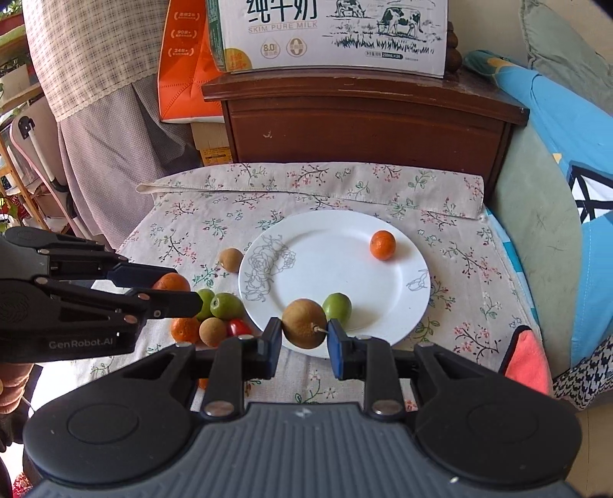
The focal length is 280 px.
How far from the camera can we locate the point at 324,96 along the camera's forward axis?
1.172 feet

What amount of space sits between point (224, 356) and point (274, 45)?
0.45 meters

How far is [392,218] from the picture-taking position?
38.4 cm

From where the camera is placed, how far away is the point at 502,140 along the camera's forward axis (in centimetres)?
33.9

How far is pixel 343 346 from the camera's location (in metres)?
0.10

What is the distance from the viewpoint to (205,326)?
0.833 feet

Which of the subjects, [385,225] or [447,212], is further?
[447,212]

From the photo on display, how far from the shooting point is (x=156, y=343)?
26.5 centimetres

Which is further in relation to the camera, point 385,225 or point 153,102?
point 153,102

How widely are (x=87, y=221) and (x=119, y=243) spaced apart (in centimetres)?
15.8

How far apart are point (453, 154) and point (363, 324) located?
1.003ft

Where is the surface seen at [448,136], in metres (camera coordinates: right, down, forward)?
(0.218, -0.181, 0.360)

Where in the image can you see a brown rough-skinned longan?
(304, 323)

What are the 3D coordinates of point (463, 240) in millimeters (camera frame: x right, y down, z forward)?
(223, -24, 351)

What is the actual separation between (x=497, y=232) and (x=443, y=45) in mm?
295

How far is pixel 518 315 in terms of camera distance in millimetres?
260

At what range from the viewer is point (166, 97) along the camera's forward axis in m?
0.47

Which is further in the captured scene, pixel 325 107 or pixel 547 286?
pixel 325 107

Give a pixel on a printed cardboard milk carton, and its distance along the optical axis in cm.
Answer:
[329, 34], 32.5 cm
